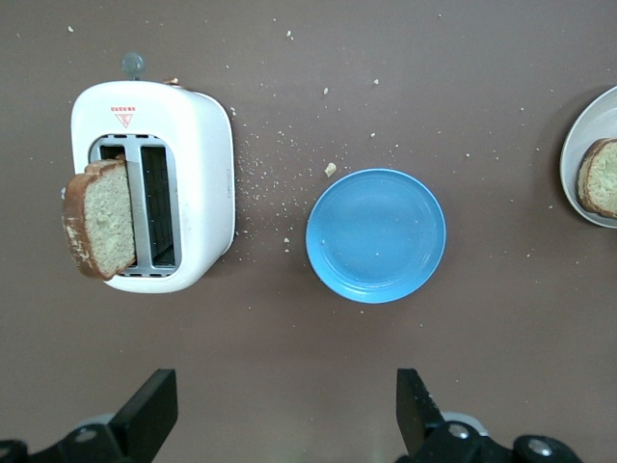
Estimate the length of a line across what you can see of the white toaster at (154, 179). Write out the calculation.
Real size ≈ 21.3 cm
Edges: (146, 82), (165, 291)
Apparent size = √((165 − 146)² + (291 − 82)²) = 210 px
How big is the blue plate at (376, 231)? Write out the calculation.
Real size ≈ 19.5 cm
Edges: (307, 235), (444, 235)
Apparent size = 444 − 307 = 137 px
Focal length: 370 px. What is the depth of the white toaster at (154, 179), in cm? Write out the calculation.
Depth = focal length × real size ÷ apparent size = 370 × 21.3 ÷ 210 = 37.5 cm
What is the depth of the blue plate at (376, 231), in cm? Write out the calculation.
Depth = focal length × real size ÷ apparent size = 370 × 19.5 ÷ 137 = 52.7 cm
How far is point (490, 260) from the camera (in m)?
0.558
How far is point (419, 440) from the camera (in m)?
0.114
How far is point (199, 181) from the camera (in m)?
0.386
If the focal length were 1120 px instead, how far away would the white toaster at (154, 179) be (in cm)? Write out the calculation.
Depth = focal length × real size ÷ apparent size = 1120 × 21.3 ÷ 210 = 113.6 cm
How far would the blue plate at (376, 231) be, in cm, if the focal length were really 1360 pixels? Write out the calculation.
Depth = focal length × real size ÷ apparent size = 1360 × 19.5 ÷ 137 = 193.6 cm
